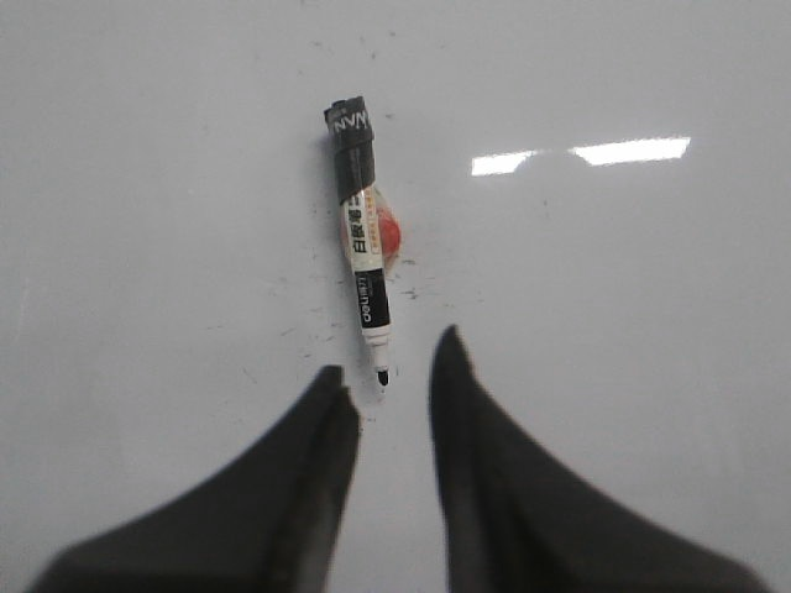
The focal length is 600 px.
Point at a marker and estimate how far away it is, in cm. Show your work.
Position in the image: (347, 117)
Opposite edges: (344, 100), (387, 351)
Span in the image = √((387 - 344)² + (351 - 100)²) = 255 px
Real span ≈ 12.2 cm
Distance = focal length · real span / span in the image = 600 · 12.2 / 255 = 28.7 cm
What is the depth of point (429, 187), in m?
0.312
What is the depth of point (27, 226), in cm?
32.5
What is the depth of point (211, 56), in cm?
31.1
